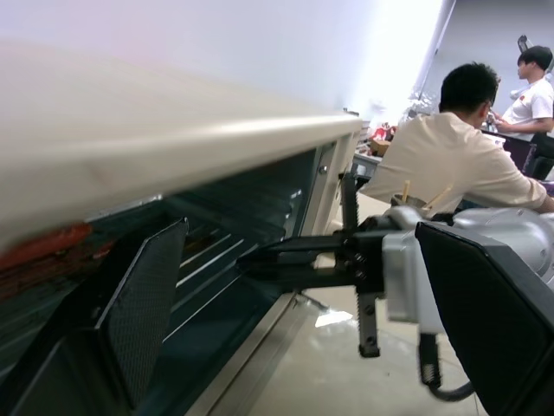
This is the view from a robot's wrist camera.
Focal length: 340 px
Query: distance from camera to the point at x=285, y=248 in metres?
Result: Depth: 0.233 m.
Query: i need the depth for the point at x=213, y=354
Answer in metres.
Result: Estimated at 0.243 m.
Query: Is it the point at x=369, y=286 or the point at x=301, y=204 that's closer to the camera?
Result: The point at x=369, y=286 is closest.
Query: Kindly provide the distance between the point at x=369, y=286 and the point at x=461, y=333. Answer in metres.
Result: It's about 0.139 m.
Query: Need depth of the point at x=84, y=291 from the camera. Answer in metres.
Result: I'd say 0.064 m.
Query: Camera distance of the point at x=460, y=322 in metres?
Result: Close to 0.079 m.
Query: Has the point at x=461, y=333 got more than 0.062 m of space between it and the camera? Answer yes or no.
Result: yes
